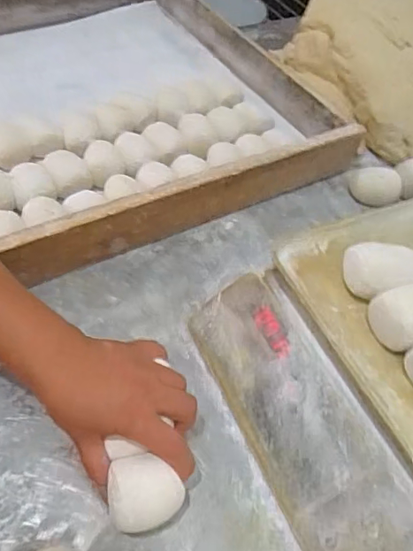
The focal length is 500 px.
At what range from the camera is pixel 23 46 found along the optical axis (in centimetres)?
80.5

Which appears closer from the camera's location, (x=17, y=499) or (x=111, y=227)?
(x=17, y=499)

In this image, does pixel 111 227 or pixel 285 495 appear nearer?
pixel 285 495

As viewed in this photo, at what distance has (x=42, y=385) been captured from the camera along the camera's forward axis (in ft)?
1.240

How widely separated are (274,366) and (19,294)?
0.230 metres

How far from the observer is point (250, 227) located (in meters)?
0.629

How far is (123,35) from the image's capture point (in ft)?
2.769

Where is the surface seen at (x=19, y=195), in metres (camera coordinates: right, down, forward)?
(-0.213, -0.091, 0.543)

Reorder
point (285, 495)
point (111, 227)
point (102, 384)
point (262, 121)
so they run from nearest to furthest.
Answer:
point (102, 384)
point (285, 495)
point (111, 227)
point (262, 121)

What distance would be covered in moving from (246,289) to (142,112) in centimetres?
32.6

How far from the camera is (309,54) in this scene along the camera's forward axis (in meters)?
0.758

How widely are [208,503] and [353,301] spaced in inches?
8.31

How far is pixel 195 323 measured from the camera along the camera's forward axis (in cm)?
51.5

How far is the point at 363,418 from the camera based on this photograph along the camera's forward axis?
1.357 ft

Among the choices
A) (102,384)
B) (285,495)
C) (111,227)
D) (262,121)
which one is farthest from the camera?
(262,121)

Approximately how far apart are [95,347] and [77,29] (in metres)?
0.688

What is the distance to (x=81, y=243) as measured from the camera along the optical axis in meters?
0.518

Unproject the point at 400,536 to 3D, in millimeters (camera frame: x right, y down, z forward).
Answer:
(136, 183, 386)

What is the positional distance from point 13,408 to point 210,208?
0.305 meters

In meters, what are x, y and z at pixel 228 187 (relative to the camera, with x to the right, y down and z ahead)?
(0.026, -0.105, 0.583)

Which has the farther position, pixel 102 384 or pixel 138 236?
pixel 138 236

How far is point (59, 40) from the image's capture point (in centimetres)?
82.9

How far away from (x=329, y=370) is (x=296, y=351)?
3.2 centimetres
